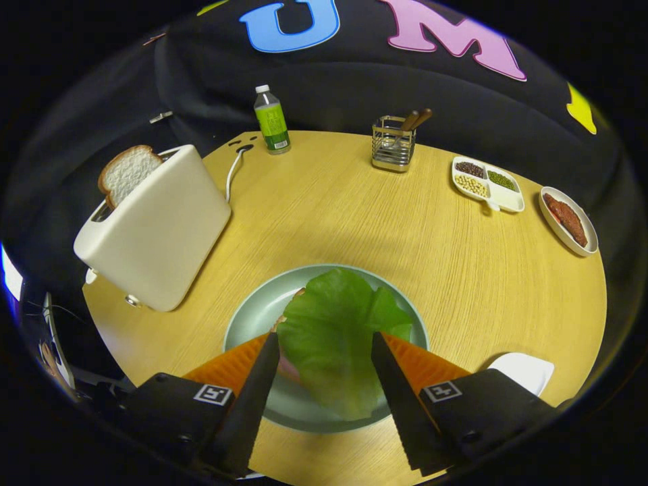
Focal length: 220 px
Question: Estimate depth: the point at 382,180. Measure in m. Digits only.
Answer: 0.380

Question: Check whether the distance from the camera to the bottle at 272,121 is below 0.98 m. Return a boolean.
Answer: True

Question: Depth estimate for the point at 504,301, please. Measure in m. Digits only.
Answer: 0.204

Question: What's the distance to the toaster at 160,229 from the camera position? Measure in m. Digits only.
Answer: 0.209

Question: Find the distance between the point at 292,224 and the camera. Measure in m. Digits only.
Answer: 0.332

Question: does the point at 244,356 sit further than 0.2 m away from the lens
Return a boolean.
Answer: False

